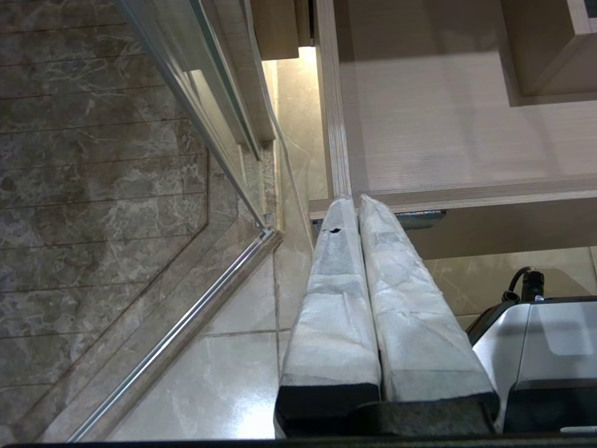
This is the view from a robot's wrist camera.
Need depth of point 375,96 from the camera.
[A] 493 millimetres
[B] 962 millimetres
A

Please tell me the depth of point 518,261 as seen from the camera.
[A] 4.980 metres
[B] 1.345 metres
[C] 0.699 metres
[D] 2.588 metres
C

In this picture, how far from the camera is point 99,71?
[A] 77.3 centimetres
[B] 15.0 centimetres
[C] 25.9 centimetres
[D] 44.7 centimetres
A

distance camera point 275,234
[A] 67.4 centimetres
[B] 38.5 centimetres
A

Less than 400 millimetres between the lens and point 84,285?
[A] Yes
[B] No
B

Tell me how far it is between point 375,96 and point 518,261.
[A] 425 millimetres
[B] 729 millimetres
A

